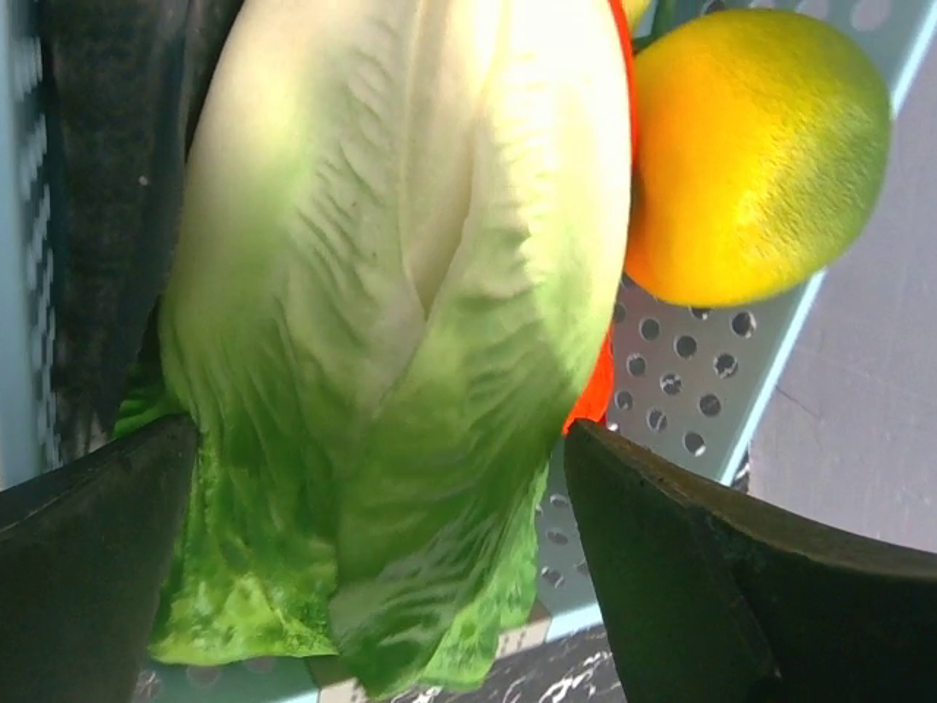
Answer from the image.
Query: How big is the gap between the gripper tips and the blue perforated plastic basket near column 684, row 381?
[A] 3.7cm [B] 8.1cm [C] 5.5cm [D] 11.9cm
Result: [D]
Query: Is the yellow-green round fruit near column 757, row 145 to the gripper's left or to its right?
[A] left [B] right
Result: [B]
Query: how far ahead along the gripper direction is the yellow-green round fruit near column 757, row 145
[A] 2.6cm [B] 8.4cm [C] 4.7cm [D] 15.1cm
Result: [C]
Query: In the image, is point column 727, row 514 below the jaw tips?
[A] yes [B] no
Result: [A]
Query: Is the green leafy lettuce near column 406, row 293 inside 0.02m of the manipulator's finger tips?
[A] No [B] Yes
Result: [A]
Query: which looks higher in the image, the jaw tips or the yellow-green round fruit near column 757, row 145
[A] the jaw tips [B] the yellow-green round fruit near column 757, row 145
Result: [B]
